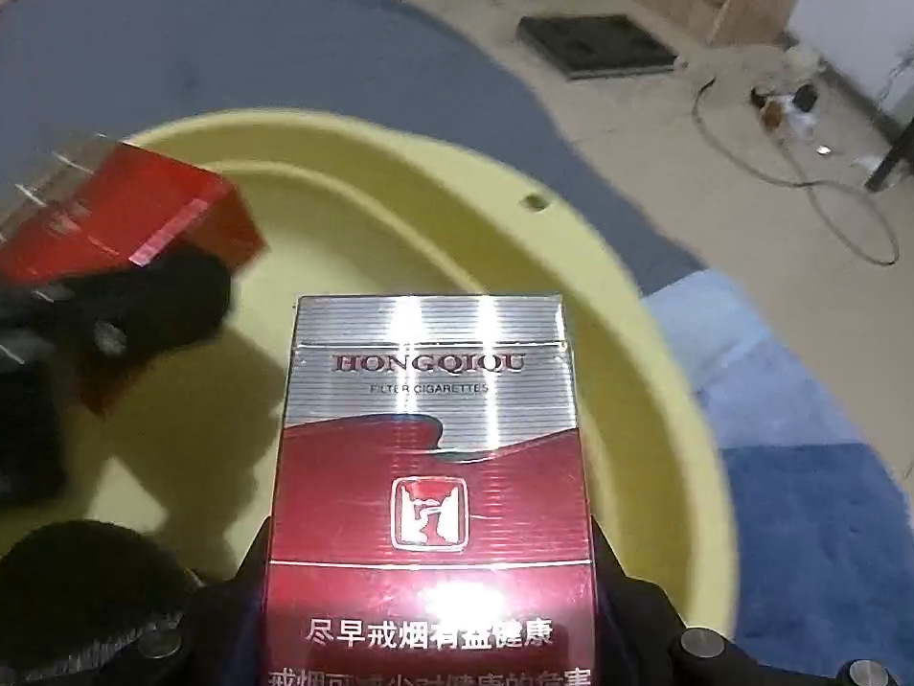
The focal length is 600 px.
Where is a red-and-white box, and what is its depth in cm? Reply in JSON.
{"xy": [429, 612], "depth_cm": 9.5}
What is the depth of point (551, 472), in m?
0.107
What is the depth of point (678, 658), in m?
0.077
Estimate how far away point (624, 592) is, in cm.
9.7
